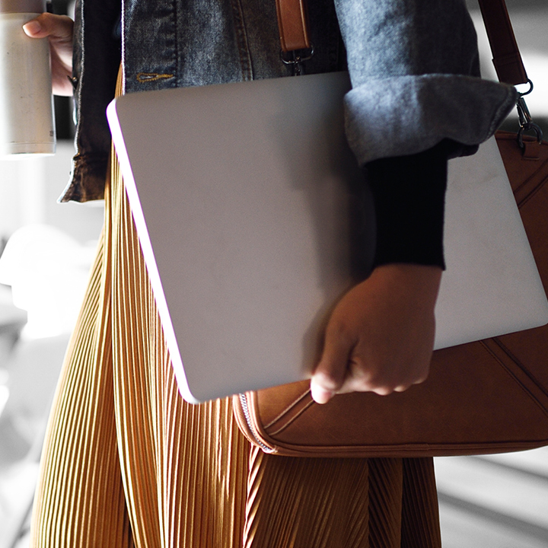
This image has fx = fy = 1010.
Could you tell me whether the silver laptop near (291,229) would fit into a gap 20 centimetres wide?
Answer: no
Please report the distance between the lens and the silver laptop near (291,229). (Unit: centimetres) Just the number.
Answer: 74.5
